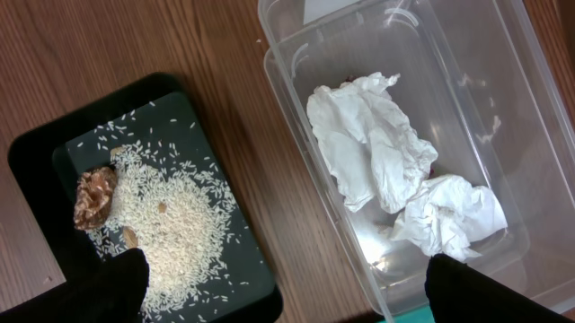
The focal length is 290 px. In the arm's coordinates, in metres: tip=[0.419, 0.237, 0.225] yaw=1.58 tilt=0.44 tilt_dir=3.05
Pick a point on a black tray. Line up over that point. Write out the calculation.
Black tray: pixel (48, 161)
Where the gripper would land: (278, 188)
Gap right in the picture ≈ -0.249 m
Gap up in the picture ≈ 0.029 m
Picture right, in the arm's axes = (cos(yaw), sin(yaw)) = (cos(1.58), sin(1.58)) = (-0.009, 1.000)
Picture up, in the arm's axes = (-sin(yaw), cos(yaw)) = (-1.000, -0.009)
Move = gap right × picture right + gap up × picture up = -0.249 × (-0.009, 1.000) + 0.029 × (-1.000, -0.009) = (-0.027, -0.249) m
Goal = tip + move = (0.419, 0.237) + (-0.027, -0.249) = (0.392, -0.012) m
Length of the move = √((-0.027)² + (-0.249)²) = 0.250 m
Lined up before the move (within 0.02 m)? 0.250 ≥ 0.02, so no
